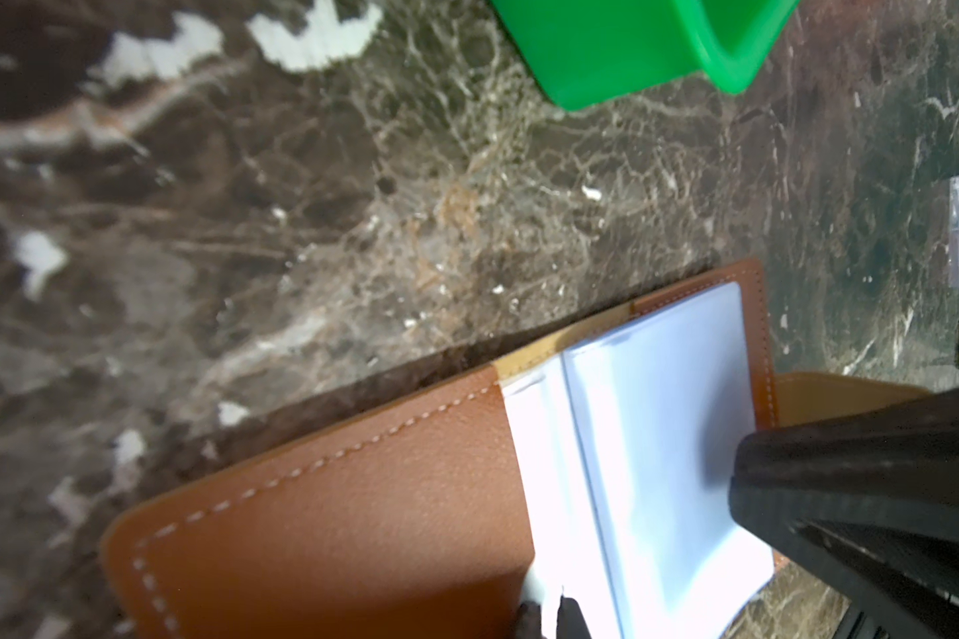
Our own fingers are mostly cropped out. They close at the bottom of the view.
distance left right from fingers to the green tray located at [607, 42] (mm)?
12 mm right
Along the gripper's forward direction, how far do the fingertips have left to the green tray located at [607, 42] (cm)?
Approximately 2.9 cm
